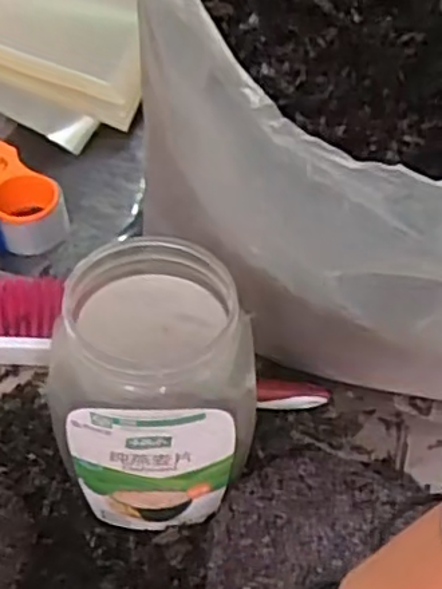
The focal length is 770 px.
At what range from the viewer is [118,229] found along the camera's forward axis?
979mm

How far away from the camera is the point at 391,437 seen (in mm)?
694

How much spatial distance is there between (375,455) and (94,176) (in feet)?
1.816

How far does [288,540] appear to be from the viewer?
55.6cm

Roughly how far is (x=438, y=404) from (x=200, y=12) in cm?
39.5

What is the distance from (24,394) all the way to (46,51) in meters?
0.605

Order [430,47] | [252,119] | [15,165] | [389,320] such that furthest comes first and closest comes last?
[15,165], [430,47], [389,320], [252,119]

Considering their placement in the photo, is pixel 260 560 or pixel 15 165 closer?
pixel 260 560

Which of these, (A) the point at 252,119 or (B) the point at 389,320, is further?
(B) the point at 389,320

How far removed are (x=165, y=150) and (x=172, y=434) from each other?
0.275 m

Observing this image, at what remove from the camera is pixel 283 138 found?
479 millimetres

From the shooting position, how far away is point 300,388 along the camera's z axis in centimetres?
69.1

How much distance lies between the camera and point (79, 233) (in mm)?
965

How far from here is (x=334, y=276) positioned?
0.539m

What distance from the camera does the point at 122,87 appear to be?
104.6cm

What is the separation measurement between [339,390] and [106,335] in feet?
0.795

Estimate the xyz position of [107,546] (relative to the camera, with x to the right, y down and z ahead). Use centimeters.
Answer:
(-8.9, 19.7, 58.1)

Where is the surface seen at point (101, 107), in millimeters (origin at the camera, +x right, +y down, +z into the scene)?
(-158, -240, 1061)

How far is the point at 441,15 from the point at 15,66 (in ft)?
1.993

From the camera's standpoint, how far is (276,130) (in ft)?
1.564

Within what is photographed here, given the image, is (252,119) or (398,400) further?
(398,400)

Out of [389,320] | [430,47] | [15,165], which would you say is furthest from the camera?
[15,165]

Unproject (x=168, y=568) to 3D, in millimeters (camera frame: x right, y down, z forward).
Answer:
(-40, 208, 563)
